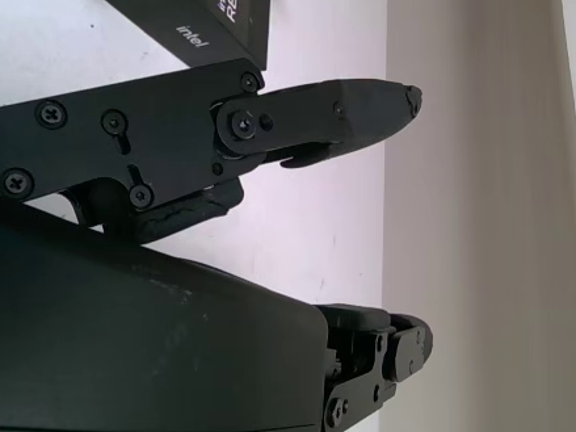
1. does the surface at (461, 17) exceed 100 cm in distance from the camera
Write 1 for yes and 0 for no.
0
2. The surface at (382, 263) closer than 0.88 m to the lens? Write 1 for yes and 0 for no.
1
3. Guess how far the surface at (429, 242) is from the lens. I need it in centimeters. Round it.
57
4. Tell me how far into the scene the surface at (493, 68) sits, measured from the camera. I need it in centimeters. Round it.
59
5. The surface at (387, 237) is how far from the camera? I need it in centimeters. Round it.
59
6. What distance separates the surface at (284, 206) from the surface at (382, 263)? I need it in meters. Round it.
0.25
